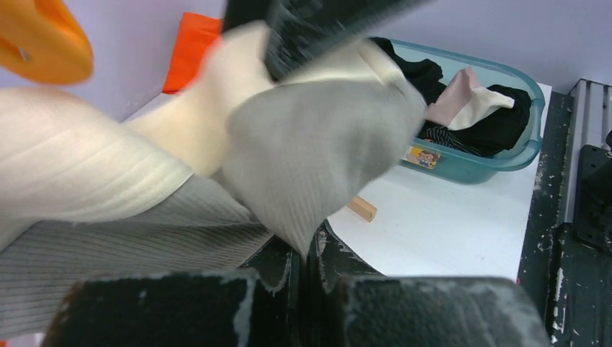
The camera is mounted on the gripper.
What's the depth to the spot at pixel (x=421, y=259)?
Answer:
~41.4 centimeters.
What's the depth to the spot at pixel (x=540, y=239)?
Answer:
~44.1 centimeters.
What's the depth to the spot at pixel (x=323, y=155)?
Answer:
~10.9 centimeters.
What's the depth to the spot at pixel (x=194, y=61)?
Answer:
~53.3 centimeters.
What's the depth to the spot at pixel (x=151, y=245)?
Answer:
~12.9 centimeters.
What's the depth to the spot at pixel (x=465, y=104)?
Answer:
~48.0 centimeters.
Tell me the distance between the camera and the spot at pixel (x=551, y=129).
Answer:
~57.6 centimeters.
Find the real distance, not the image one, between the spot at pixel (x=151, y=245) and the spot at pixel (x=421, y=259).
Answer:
~36.6 centimeters.
